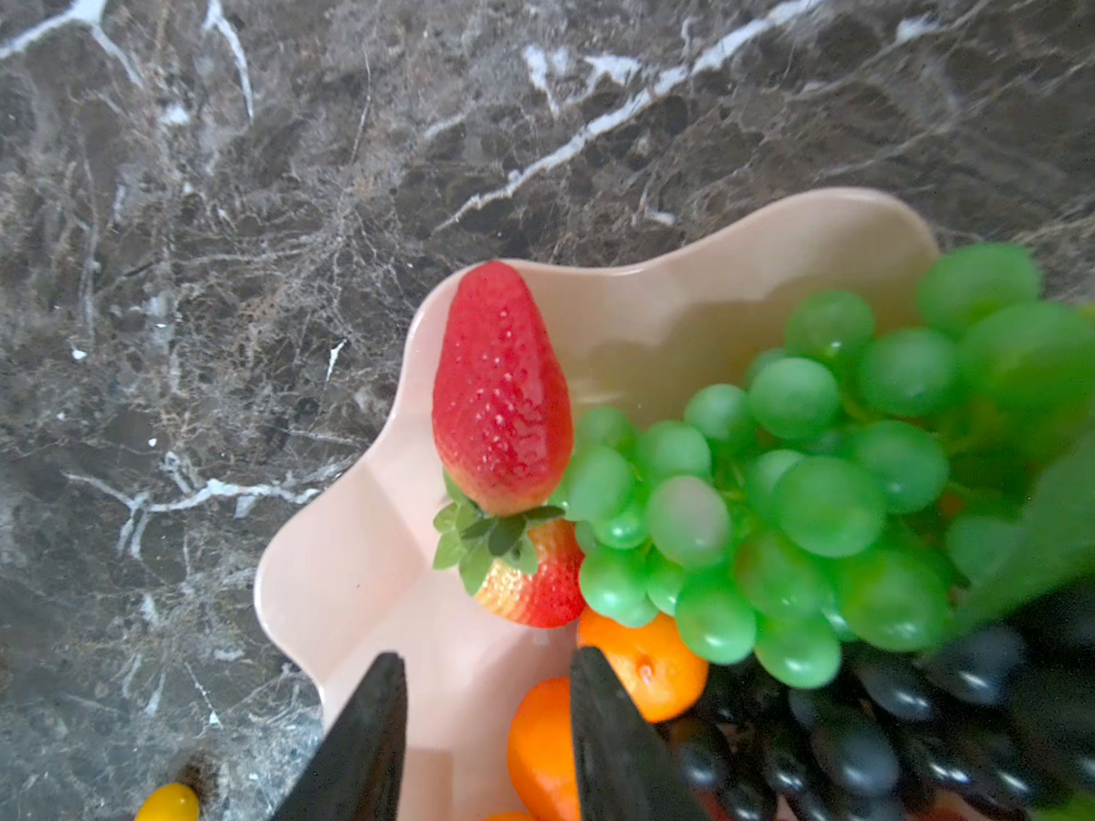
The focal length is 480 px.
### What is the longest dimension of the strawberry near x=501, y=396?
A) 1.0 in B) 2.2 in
B)

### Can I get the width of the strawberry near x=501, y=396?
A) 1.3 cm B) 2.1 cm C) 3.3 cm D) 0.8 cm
C)

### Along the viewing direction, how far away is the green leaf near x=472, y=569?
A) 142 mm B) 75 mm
A)

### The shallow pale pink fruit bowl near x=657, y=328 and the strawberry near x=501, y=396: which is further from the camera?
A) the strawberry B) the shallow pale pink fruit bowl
B)

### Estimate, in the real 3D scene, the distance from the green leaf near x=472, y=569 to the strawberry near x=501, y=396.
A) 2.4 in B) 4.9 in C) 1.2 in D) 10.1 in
A)

